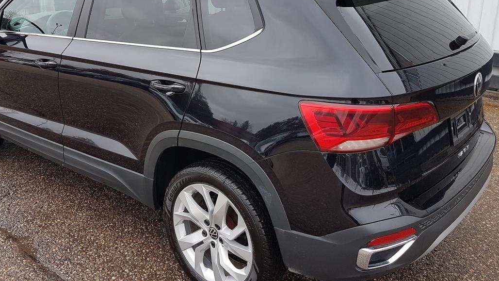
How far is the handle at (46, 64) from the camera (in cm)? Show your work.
Opposite edges: (34, 62), (58, 64)
Real size ≈ 13.8 cm
Apparent size = √((58 − 34)² + (64 − 62)²) = 24 px
Focal length ≈ 470 px
Depth = focal length × real size / apparent size = 470 × 13.8 / 24 = 270.2 cm
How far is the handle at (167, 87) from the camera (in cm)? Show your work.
Opposite edges: (149, 83), (185, 92)
Real size ≈ 16.2 cm
Apparent size = √((185 − 149)² + (92 − 83)²) = 37 px
Depth = focal length × real size / apparent size = 470 × 16.2 / 37 = 205.8 cm
